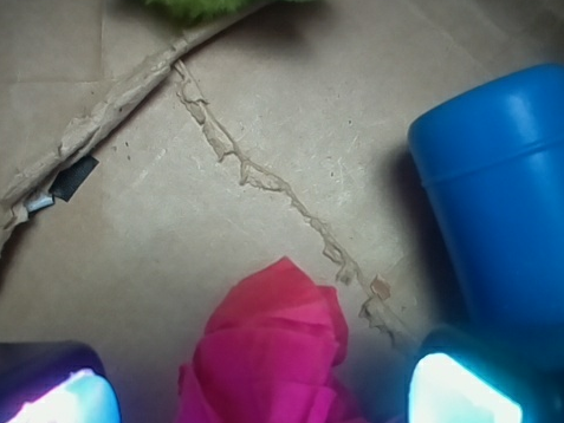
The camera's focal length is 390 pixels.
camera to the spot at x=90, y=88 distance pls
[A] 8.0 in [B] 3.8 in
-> [B] 3.8 in
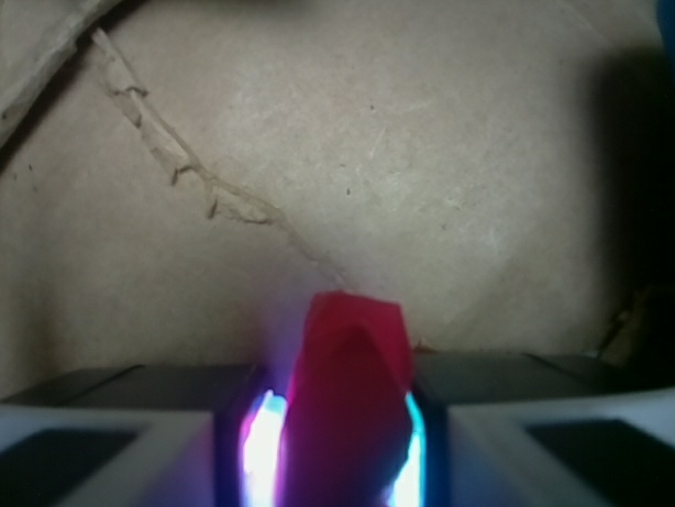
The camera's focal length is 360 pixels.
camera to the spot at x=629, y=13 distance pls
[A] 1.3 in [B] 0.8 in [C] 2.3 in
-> [C] 2.3 in
